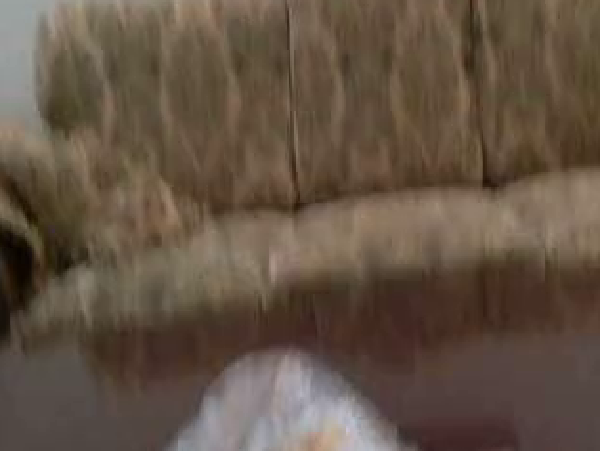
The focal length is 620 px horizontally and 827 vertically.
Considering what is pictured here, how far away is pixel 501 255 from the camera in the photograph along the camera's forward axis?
115.3cm

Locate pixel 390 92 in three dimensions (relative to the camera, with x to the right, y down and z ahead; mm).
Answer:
(263, -283, 1776)

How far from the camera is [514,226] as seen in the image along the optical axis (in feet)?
4.19

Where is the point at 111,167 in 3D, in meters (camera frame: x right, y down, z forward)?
(-0.471, -0.108, 1.645)

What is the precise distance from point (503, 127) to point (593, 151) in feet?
0.83

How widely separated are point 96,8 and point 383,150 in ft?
2.90

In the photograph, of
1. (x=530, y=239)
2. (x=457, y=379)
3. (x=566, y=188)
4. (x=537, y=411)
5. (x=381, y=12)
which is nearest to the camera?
(x=537, y=411)

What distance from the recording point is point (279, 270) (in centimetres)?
129.1

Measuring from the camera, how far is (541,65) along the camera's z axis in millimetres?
1700

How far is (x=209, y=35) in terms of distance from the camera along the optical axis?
186.4cm

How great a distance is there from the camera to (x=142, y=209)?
1575 millimetres

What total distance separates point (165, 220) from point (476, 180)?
0.85 meters

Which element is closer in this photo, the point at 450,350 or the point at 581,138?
the point at 450,350

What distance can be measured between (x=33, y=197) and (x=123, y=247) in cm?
22.4

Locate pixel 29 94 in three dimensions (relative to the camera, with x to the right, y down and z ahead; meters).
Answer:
(-0.921, -0.334, 2.269)

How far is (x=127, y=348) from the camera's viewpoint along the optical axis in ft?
2.60

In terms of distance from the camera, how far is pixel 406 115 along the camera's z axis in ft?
5.79

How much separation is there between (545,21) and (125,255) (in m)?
1.21

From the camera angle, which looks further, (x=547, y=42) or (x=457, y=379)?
(x=547, y=42)

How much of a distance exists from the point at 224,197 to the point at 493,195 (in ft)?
2.49

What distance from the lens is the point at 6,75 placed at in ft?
7.44

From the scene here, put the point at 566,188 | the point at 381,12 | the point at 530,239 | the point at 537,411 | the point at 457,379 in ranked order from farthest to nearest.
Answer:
1. the point at 381,12
2. the point at 566,188
3. the point at 530,239
4. the point at 457,379
5. the point at 537,411

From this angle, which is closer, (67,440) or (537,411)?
(537,411)
